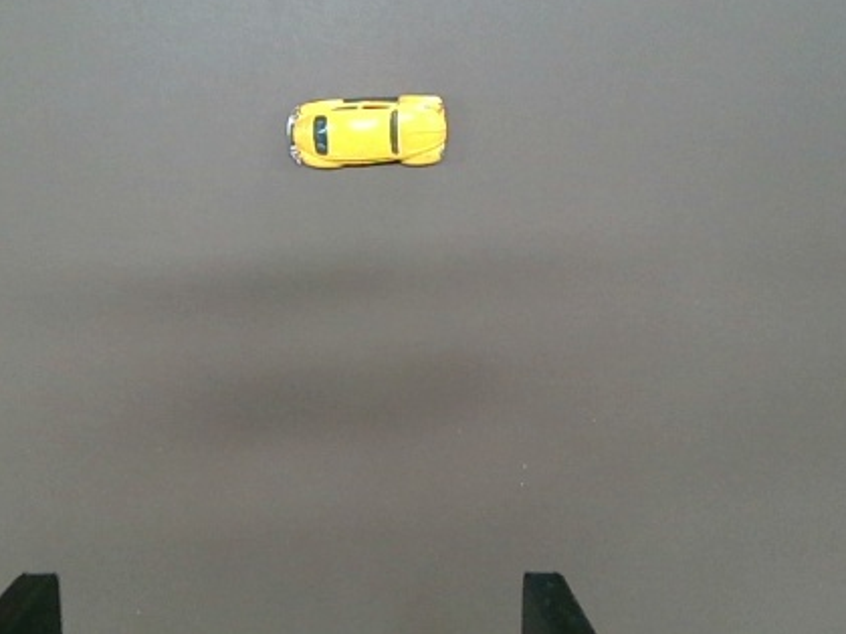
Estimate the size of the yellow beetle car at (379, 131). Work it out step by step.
Physical size ≈ 10.9 cm
Endpoints: (287, 135), (446, 129)
Size in pixels = √((446 − 287)² + (135 − 129)²) = 159 px
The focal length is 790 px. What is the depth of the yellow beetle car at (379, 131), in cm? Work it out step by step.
Distance from the camera = focal length × physical size ÷ size in pixels = 790 × 10.9 ÷ 159 = 54.2 cm
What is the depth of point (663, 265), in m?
0.585
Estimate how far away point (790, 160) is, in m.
0.566
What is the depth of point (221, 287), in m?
0.584
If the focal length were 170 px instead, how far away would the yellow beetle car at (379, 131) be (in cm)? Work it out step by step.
Distance from the camera = focal length × physical size ÷ size in pixels = 170 × 10.9 ÷ 159 = 11.7 cm
